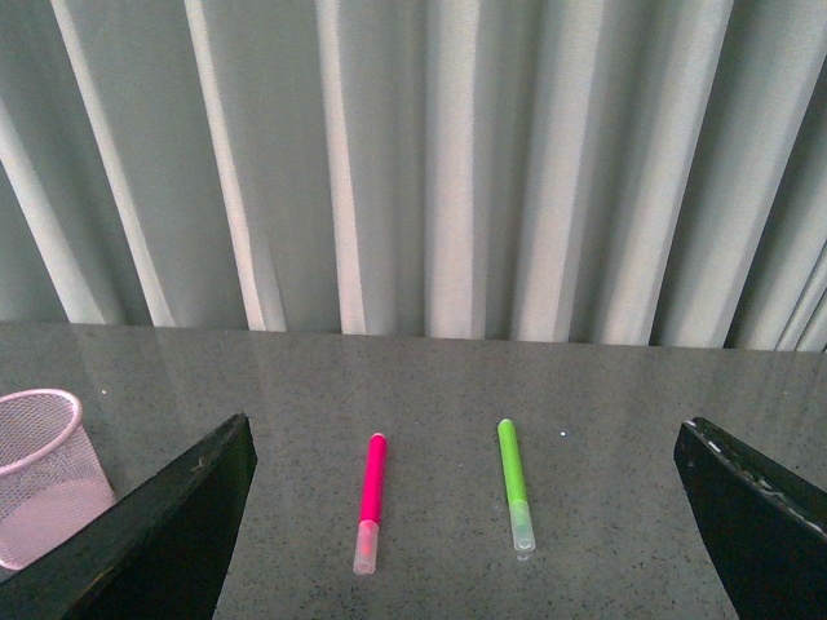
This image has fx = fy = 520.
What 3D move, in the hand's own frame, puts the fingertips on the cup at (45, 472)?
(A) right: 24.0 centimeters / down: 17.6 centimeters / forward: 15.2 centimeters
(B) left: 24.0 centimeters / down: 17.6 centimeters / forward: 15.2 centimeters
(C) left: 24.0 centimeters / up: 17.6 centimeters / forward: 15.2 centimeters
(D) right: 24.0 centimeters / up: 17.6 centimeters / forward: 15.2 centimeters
(B) left: 24.0 centimeters / down: 17.6 centimeters / forward: 15.2 centimeters
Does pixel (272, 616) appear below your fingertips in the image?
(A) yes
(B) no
(A) yes
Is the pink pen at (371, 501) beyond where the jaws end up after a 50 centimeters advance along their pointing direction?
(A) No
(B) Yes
(A) No
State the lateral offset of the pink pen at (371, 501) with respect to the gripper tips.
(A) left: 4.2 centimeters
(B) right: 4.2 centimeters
(A) left: 4.2 centimeters
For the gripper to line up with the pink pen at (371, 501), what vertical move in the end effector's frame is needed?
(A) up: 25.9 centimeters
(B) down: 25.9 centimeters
(B) down: 25.9 centimeters
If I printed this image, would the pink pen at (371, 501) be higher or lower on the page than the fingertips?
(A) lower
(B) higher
(A) lower
